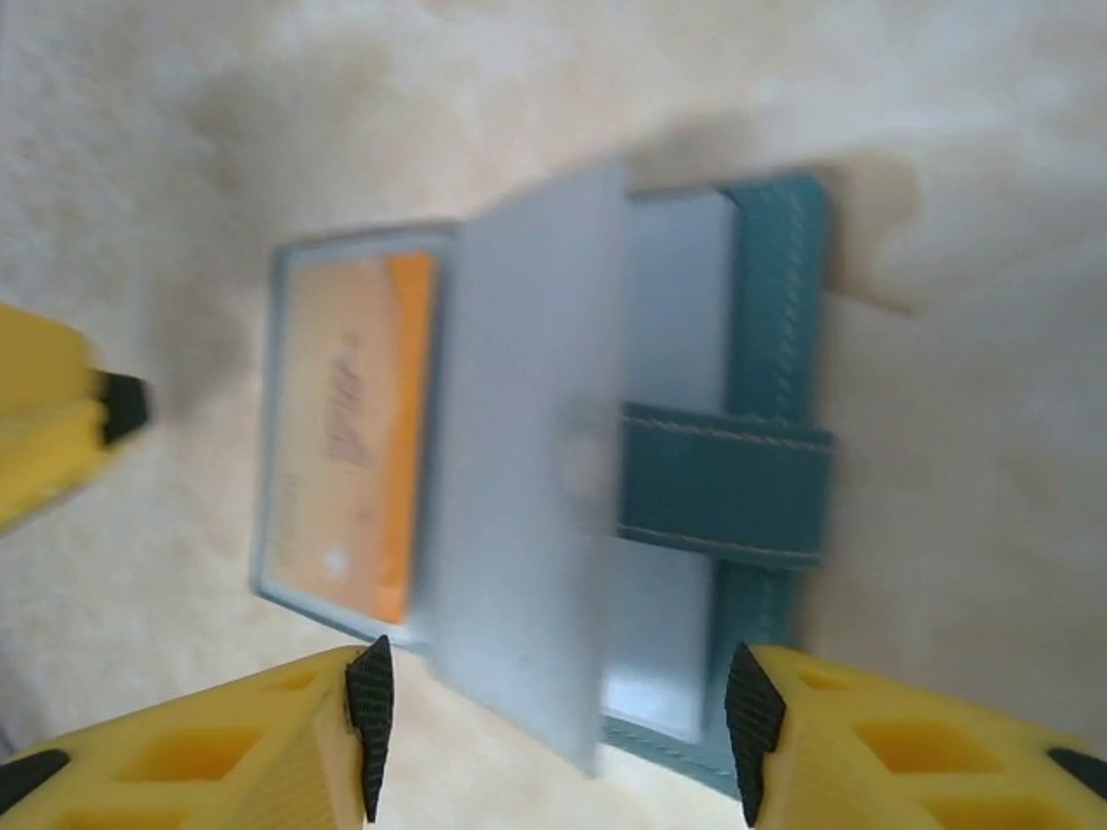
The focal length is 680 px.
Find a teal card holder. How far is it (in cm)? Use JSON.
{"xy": [723, 476], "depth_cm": 10.7}
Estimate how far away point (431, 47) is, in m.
0.174
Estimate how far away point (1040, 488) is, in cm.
9.4
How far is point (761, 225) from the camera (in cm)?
11.5
